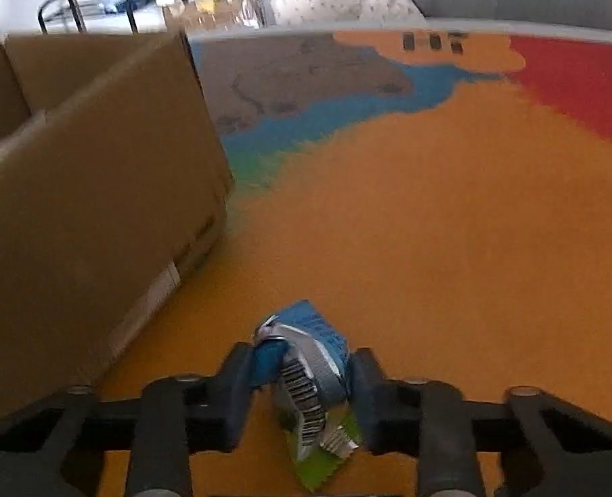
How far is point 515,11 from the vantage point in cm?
166.2

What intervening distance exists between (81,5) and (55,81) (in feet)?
7.50

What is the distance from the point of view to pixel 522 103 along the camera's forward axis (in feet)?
1.01

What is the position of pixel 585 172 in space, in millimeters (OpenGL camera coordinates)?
(156, 42, -250)

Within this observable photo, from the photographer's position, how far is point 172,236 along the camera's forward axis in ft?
0.64

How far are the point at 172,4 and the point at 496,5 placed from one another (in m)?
1.28

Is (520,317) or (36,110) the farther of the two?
(36,110)

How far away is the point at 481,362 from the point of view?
0.18 m

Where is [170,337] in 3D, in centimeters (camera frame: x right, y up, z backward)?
(-5.7, -3.8, -20.8)

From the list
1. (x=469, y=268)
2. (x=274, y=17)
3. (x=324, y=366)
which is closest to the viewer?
(x=324, y=366)

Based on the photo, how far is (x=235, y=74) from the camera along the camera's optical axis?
0.39 meters

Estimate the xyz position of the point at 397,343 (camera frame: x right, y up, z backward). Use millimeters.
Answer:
(36, -37, -193)

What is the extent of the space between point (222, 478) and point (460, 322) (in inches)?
4.29

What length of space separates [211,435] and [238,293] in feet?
0.43

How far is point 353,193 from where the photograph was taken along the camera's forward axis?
261mm

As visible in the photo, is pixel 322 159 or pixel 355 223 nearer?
pixel 355 223

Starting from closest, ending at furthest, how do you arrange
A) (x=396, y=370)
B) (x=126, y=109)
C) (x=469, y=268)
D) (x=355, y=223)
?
(x=126, y=109) < (x=396, y=370) < (x=469, y=268) < (x=355, y=223)

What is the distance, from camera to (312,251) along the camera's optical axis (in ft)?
0.77

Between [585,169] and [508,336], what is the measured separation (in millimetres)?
129

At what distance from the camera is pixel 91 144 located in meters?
0.15

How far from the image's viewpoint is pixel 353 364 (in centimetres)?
12.6

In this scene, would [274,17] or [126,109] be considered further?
[274,17]

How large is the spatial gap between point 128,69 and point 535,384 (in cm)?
18.5
